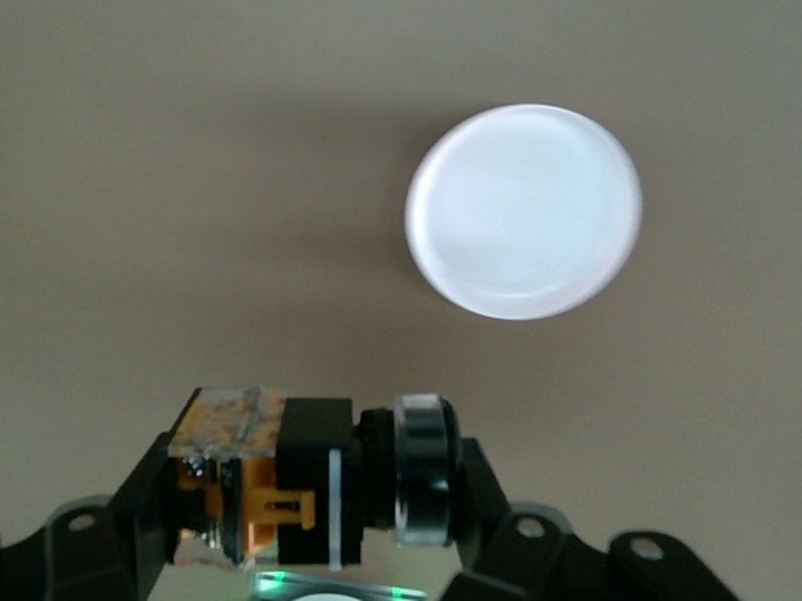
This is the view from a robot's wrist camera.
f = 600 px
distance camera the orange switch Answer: Around 127 millimetres
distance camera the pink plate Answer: Around 509 millimetres
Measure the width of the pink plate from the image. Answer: Around 194 millimetres
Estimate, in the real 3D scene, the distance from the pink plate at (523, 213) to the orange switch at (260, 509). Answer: Around 421 millimetres
